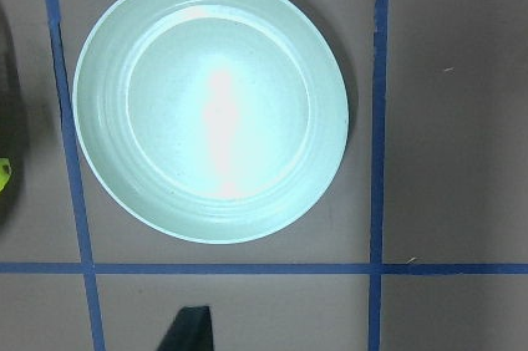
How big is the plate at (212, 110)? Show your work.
Physical size ~ 19.7 cm
Opposite edges: (110, 8), (309, 206)
Apparent size = sqrt((309 - 110)**2 + (206 - 8)**2) = 281 px
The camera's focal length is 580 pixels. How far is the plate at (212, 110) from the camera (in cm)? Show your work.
Depth = focal length * physical size / apparent size = 580 * 19.7 / 281 = 40.7 cm
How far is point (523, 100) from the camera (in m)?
0.438
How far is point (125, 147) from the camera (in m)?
0.440
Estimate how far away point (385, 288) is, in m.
0.489
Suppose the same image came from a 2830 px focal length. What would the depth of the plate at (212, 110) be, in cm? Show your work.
Depth = focal length * physical size / apparent size = 2830 * 19.7 / 281 = 198.4 cm
